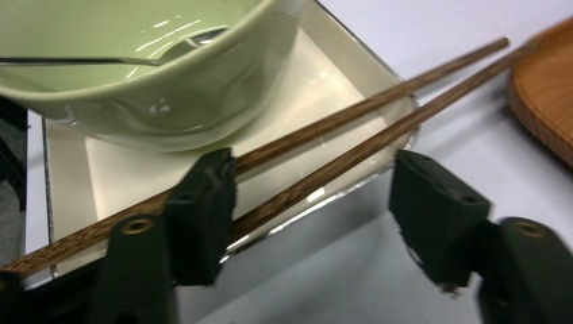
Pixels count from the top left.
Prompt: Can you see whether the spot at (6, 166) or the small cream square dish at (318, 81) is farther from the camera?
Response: The spot at (6, 166).

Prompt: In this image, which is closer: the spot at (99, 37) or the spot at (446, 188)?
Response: The spot at (446, 188).

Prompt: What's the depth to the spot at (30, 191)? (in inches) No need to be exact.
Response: 6in.

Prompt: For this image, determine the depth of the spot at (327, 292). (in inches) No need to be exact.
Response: 4in.

